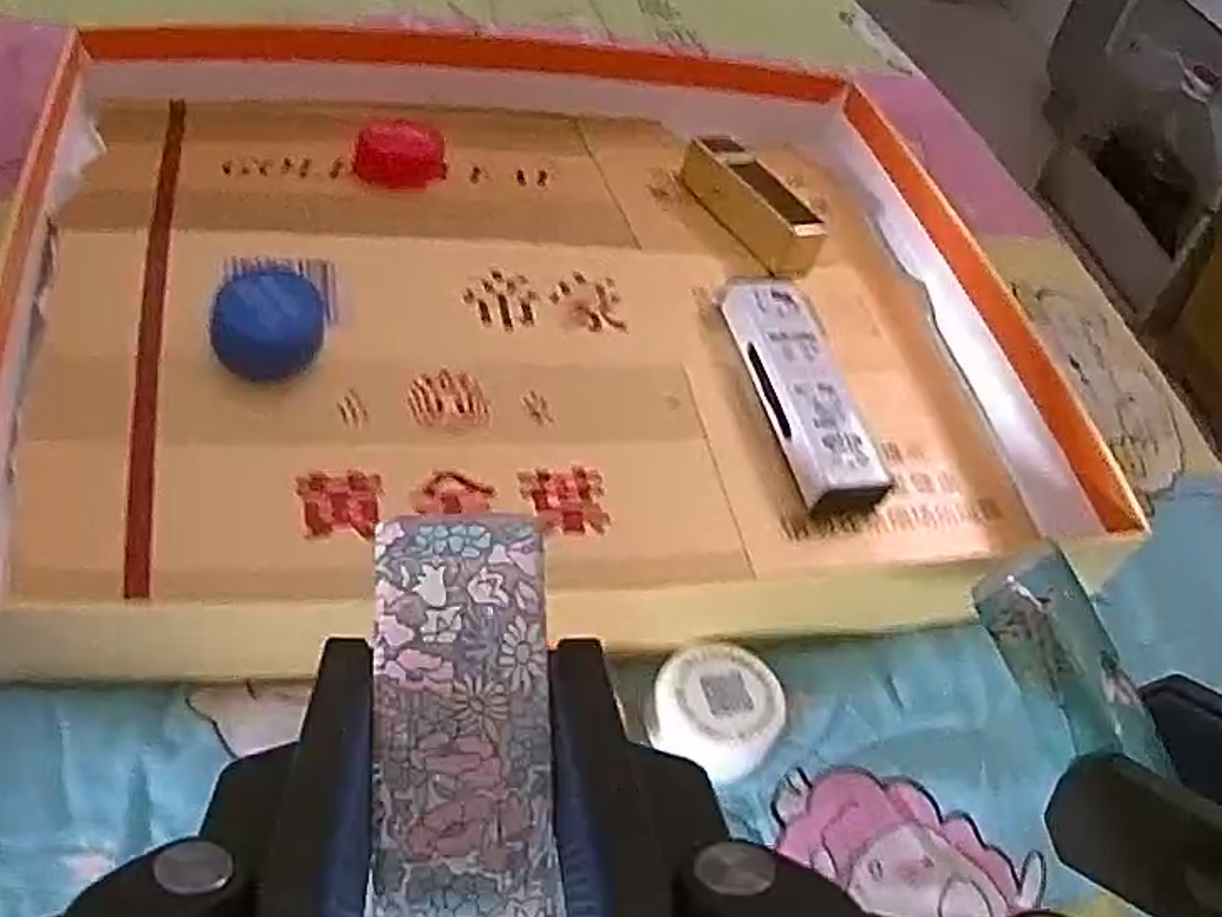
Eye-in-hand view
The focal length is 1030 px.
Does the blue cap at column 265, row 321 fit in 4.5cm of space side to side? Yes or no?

Yes

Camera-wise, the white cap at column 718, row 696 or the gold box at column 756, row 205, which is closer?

The white cap

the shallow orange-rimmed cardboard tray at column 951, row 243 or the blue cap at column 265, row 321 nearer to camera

The blue cap

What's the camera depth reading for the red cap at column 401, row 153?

~32.9cm

